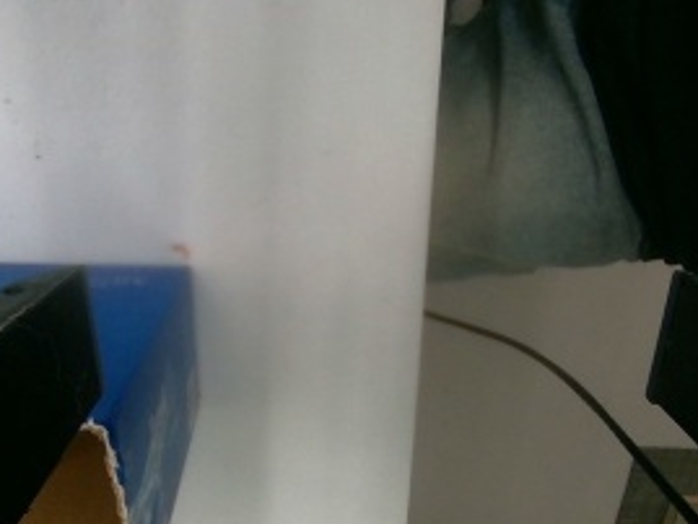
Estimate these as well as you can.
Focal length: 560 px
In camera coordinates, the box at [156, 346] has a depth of 24 centimetres.
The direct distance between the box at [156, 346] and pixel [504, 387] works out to 90 centimetres.
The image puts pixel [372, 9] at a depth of 29 centimetres.
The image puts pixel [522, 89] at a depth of 41 centimetres.
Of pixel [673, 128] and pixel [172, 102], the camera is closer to pixel [172, 102].
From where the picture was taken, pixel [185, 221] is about 32 centimetres away.
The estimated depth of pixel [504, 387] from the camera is 103 centimetres.
